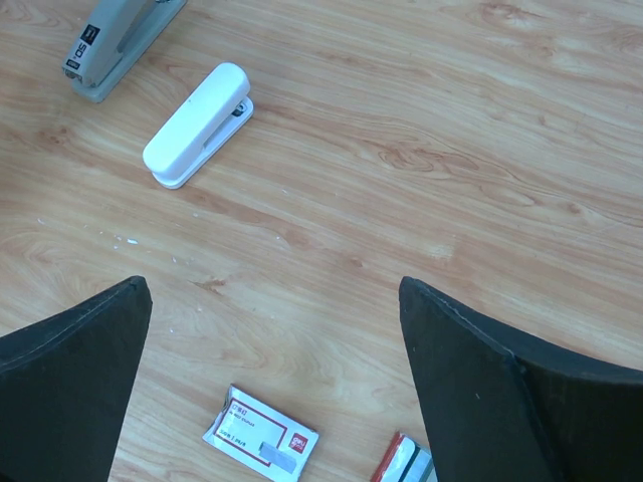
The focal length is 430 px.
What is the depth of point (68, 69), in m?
0.359
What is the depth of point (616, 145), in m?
0.362
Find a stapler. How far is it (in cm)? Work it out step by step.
Position in the image: (215, 110)
Opposite edges: (152, 173), (247, 78)
Apparent span = sqrt((247 - 152)^2 + (173 - 78)^2) = 134 px
Actual span ≈ 10.2 cm
Depth = focal length * actual span / apparent span = 430 * 10.2 / 134 = 32.7 cm
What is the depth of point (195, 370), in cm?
30.8
